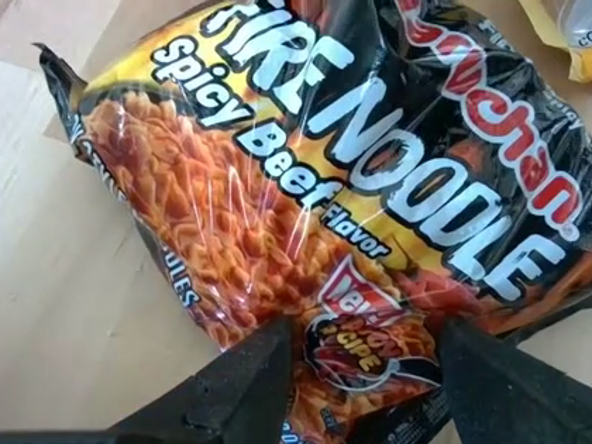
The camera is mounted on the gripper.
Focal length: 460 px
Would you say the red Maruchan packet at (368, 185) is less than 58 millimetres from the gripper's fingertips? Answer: Yep
